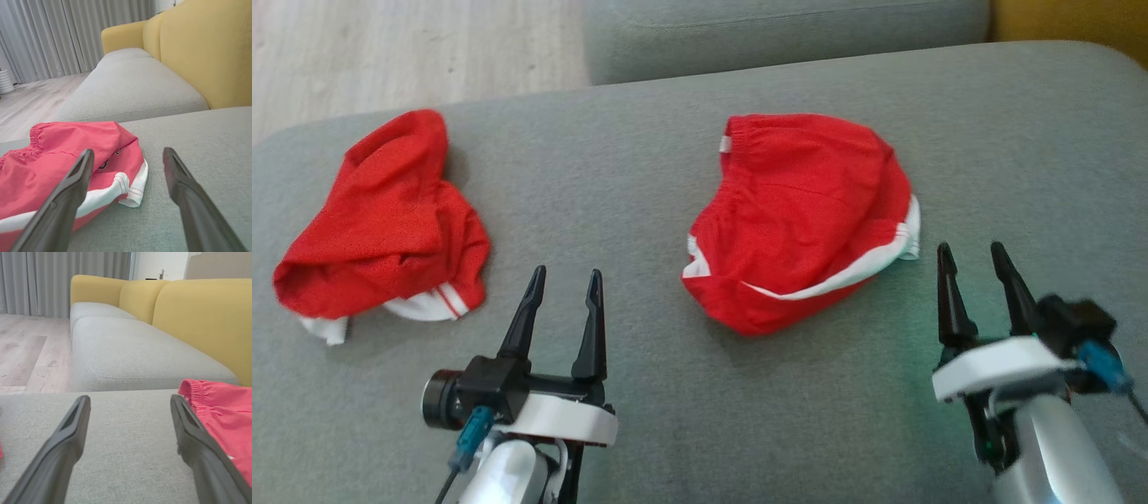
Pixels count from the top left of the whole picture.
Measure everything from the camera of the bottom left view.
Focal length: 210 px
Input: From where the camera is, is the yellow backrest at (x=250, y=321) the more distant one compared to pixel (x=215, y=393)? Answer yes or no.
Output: Yes
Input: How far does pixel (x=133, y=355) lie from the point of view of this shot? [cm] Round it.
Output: Its depth is about 69 cm.
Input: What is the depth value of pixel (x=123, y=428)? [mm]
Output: Around 287 mm.
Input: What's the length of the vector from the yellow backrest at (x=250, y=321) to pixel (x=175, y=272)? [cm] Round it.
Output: Looks like 141 cm.
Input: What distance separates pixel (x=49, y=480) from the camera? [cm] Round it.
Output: 6 cm or so.
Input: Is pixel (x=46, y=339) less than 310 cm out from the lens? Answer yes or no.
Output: Yes
